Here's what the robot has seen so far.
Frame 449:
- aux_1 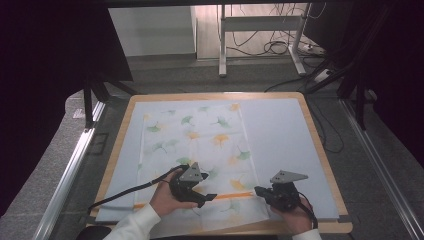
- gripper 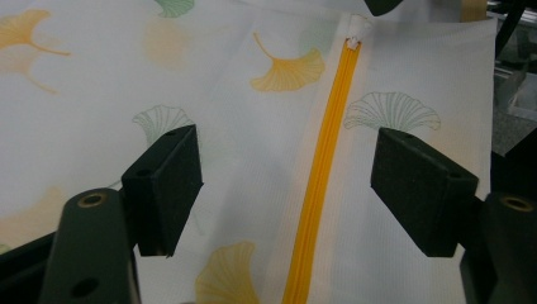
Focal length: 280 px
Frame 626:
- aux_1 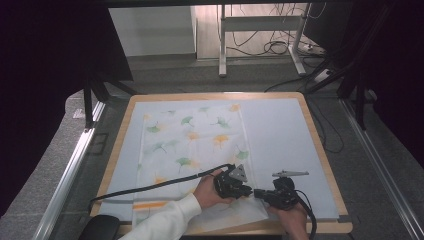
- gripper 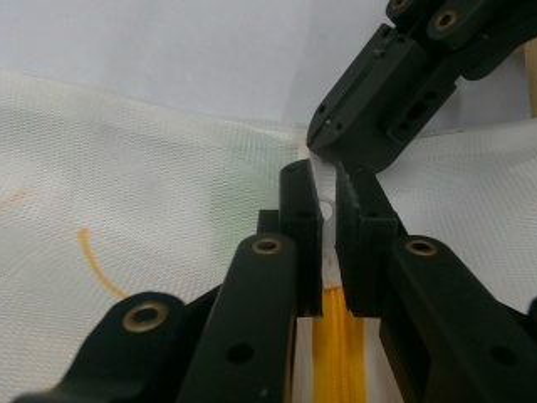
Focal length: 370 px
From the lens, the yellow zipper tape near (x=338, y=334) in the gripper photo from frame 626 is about 0.087 meters away.
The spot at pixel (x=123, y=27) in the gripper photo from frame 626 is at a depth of 0.140 meters.
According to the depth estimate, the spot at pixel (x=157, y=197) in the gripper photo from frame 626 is 0.111 meters from the camera.
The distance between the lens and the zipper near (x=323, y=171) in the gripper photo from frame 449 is 0.148 meters.
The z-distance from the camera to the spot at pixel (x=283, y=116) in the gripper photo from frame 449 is 0.165 meters.
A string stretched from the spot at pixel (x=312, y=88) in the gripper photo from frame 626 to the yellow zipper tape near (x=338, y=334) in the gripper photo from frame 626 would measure 0.086 meters.
